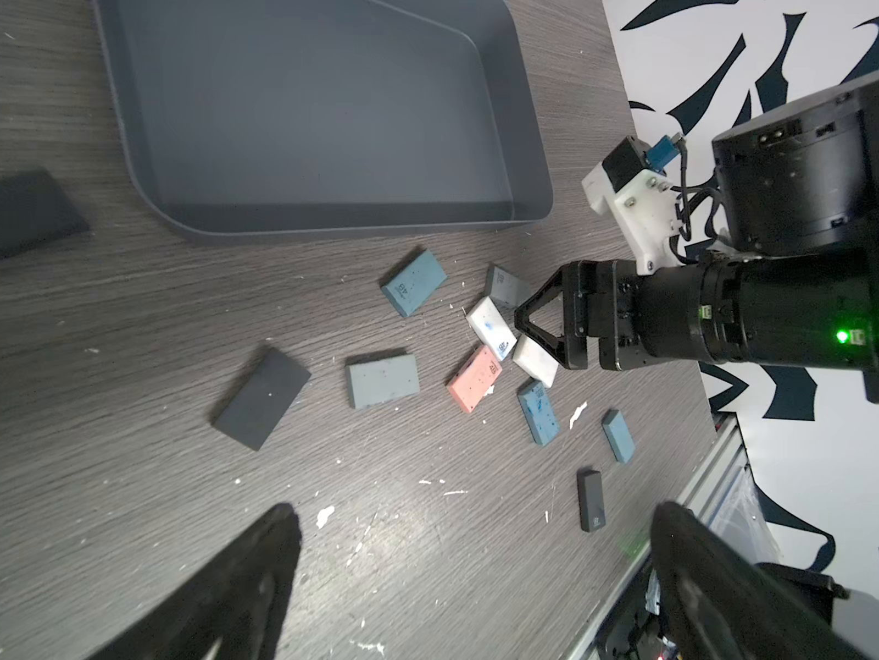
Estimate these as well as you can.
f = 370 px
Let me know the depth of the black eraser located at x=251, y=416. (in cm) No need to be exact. 19
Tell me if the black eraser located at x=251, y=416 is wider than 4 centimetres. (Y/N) N
